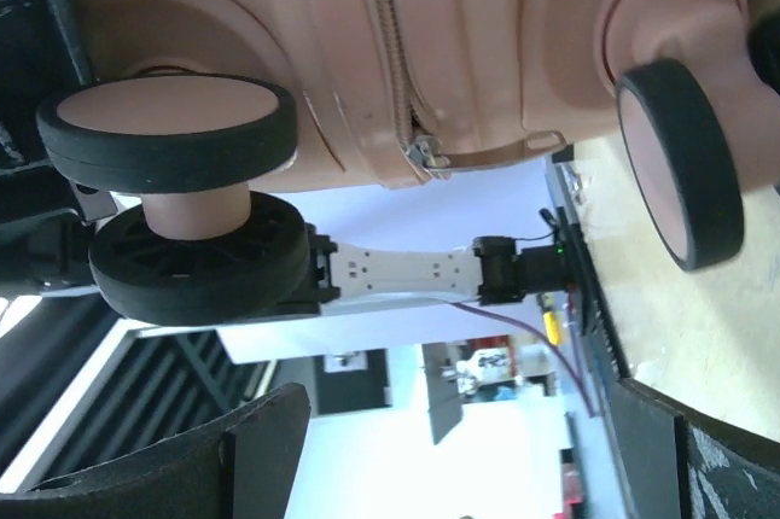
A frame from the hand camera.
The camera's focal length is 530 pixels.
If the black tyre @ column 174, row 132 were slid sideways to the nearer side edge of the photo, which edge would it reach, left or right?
left
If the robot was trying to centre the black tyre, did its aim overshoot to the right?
yes
